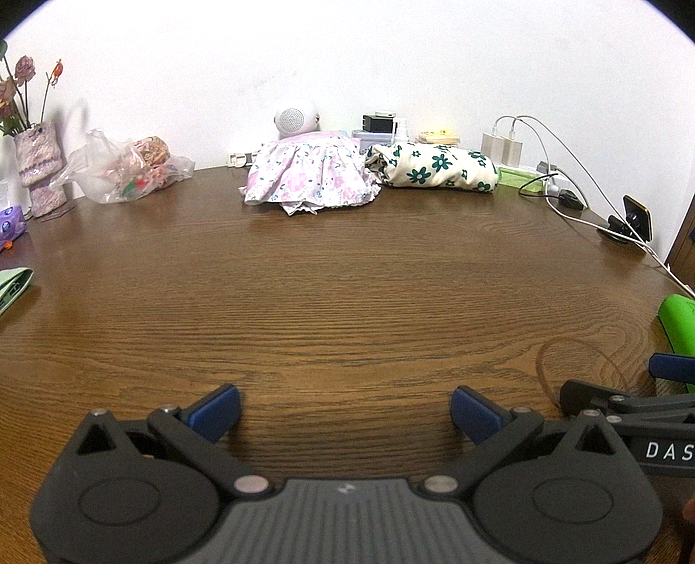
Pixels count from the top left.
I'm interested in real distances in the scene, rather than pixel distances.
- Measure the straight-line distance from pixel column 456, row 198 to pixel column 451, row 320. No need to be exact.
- A string stretched from pixel column 456, row 198 to pixel column 451, row 320 would measure 279 millimeters.
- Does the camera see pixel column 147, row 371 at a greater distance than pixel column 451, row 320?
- no
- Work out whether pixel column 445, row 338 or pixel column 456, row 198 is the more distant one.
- When pixel column 445, row 338 and pixel column 456, row 198 are compared by camera distance, the farther is pixel column 456, row 198.
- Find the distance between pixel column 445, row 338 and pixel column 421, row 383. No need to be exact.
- Measured point to point, pixel column 445, row 338 and pixel column 421, row 383 are 41 millimeters apart.
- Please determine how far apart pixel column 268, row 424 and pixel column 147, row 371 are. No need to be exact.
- distance from pixel column 268, row 424 to pixel column 147, row 371 is roughly 88 millimeters
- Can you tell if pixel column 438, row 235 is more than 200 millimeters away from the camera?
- yes
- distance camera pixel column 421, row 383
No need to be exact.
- Looking through the camera, pixel column 421, row 383 is about 167 millimeters away.
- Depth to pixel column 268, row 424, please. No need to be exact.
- Along the camera's viewing axis, pixel column 268, row 424 is 146 millimeters out.
